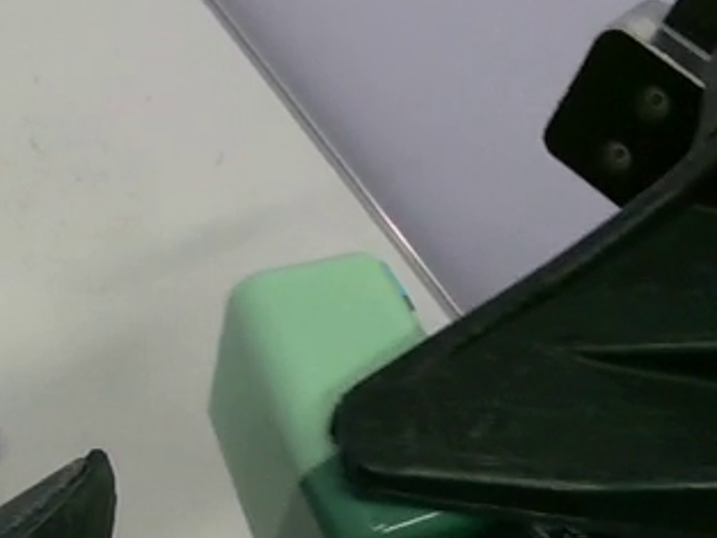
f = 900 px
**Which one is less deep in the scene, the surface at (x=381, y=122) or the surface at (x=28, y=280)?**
The surface at (x=28, y=280)

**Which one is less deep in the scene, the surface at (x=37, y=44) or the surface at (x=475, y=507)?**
The surface at (x=475, y=507)

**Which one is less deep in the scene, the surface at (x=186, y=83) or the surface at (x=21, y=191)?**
The surface at (x=21, y=191)

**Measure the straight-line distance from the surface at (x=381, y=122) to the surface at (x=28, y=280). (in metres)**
Around 0.42 metres

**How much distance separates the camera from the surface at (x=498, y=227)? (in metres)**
Around 0.79 metres

